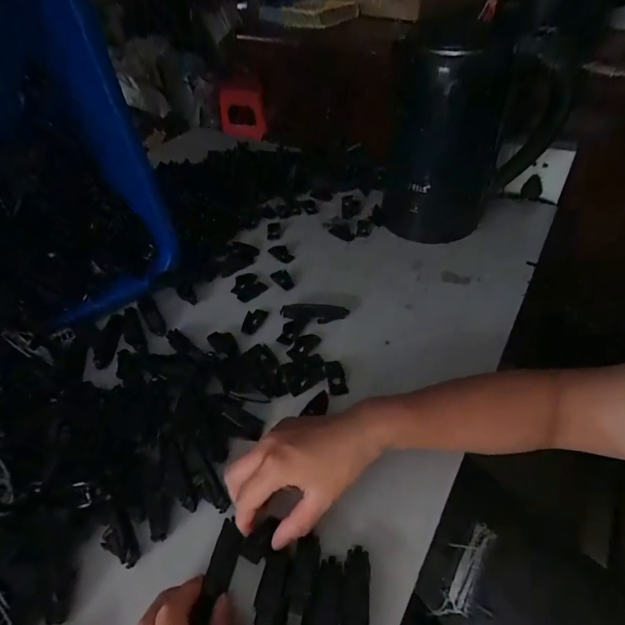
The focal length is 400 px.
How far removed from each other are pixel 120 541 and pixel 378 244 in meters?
0.474

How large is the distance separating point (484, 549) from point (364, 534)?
0.544 feet

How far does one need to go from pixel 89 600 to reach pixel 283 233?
1.586 feet

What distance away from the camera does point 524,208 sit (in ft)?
2.142

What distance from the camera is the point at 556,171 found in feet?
2.066

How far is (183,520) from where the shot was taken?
13.25 inches

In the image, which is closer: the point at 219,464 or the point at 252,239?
the point at 219,464

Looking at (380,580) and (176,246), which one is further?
(176,246)

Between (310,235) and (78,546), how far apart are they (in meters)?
0.463

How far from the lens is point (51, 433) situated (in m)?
0.387

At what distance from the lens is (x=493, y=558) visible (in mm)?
398

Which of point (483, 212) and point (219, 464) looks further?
point (483, 212)

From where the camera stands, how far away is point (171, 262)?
0.549m

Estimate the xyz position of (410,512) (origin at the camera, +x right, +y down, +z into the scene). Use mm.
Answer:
(82, 168, 337)

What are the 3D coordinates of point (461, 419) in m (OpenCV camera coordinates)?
(0.127, 0.092, 0.344)

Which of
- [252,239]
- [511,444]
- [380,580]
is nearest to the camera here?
[380,580]

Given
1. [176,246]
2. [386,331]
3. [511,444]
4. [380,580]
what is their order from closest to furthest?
[380,580]
[511,444]
[386,331]
[176,246]

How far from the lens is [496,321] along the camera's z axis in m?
0.517

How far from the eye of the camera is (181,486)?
0.351 meters

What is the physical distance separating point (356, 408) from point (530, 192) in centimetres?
51.7

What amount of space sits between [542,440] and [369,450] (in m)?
0.159

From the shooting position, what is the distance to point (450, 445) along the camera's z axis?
0.350 meters

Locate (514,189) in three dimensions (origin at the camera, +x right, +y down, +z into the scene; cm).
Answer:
(32.6, -19.8, 65.0)
